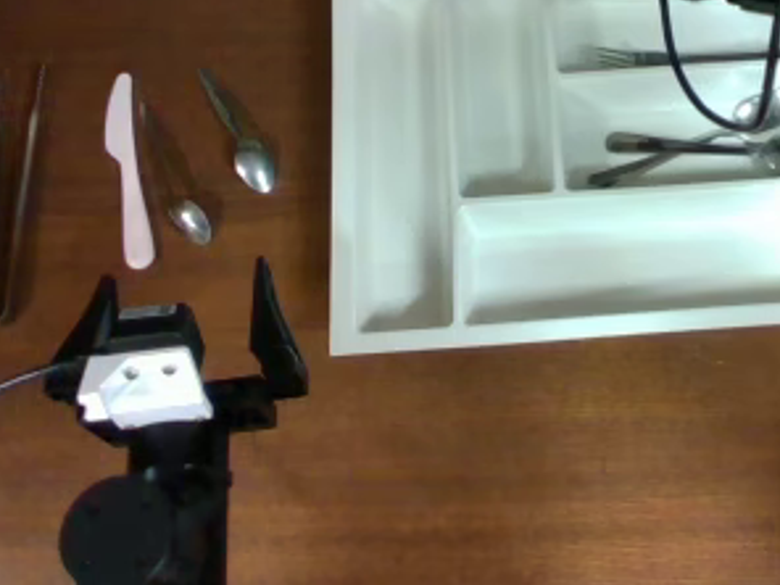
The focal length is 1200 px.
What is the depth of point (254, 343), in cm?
70.9
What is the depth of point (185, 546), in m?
0.615
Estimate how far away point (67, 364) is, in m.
0.709
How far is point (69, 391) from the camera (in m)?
0.709
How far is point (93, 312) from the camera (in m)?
0.740
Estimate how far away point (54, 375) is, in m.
0.704
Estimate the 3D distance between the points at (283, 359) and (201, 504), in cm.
9.4
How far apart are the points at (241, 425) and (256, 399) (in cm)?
4.5
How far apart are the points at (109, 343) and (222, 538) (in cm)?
15.7
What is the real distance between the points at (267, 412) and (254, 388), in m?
0.031
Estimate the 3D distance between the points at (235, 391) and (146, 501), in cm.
10.3
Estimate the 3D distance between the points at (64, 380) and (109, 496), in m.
0.123
